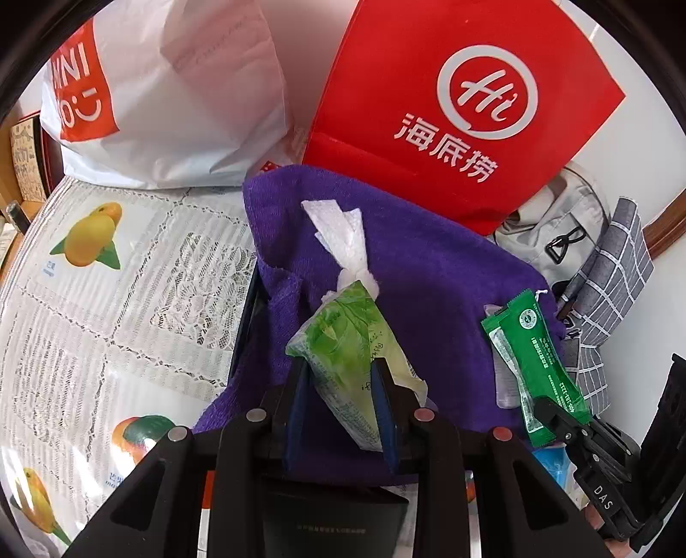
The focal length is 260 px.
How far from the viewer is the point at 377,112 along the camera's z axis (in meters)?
0.169

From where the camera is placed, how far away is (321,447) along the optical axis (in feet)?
0.422

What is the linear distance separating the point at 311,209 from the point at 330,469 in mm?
172

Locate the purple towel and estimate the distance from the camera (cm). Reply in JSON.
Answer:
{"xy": [428, 279], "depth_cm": 22.9}

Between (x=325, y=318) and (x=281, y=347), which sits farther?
(x=281, y=347)

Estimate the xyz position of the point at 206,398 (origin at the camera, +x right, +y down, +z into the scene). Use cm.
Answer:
(-8.0, 6.1, 13.7)

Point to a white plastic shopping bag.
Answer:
[163,94]

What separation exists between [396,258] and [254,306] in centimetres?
13.3

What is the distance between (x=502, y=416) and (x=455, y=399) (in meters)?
0.066

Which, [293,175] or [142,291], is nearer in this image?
[142,291]

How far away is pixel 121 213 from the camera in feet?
0.510

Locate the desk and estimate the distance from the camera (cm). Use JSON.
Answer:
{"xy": [128, 279], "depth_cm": 14.4}

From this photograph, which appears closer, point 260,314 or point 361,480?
point 361,480

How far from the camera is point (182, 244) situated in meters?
0.169

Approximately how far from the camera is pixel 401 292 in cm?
21.2

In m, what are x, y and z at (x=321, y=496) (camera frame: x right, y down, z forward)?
(-0.007, 0.083, 0.088)

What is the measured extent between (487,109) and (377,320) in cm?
18.4

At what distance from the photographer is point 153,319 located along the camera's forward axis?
143 millimetres

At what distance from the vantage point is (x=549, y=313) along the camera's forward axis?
0.244m

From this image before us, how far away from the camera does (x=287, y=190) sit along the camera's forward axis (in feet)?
0.578
